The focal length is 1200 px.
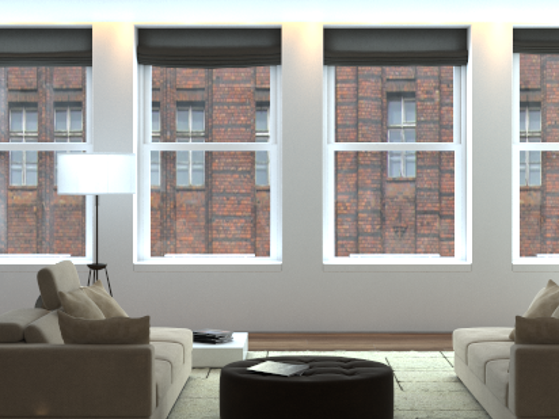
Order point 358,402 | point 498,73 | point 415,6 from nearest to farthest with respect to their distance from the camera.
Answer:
point 358,402, point 415,6, point 498,73

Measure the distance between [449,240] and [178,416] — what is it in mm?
5159

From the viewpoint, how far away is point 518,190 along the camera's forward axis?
11981 millimetres

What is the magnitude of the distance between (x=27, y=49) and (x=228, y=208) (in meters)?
2.54

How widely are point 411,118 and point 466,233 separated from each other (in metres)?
1.27

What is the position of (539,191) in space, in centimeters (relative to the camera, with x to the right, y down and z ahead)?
(260, -18, 1199)

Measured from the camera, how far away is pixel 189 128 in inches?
475

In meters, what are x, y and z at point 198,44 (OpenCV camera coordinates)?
(-0.80, -1.65, 11.95)

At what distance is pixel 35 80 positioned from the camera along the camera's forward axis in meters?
12.1

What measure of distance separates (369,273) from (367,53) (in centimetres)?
217

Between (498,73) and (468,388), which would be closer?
(468,388)

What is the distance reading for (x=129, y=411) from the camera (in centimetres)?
650

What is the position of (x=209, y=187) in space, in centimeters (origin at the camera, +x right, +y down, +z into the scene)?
(-70, -22, 1203)

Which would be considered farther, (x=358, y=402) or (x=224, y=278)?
(x=224, y=278)

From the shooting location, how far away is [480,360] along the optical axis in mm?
7640

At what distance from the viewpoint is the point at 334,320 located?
11711mm

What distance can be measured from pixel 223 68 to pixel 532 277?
3683 millimetres

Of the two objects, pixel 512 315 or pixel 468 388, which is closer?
pixel 468 388

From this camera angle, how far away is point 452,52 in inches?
468

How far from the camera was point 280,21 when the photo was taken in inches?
448

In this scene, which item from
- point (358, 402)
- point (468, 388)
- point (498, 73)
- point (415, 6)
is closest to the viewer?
point (358, 402)

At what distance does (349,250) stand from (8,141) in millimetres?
3581

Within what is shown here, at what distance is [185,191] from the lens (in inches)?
474
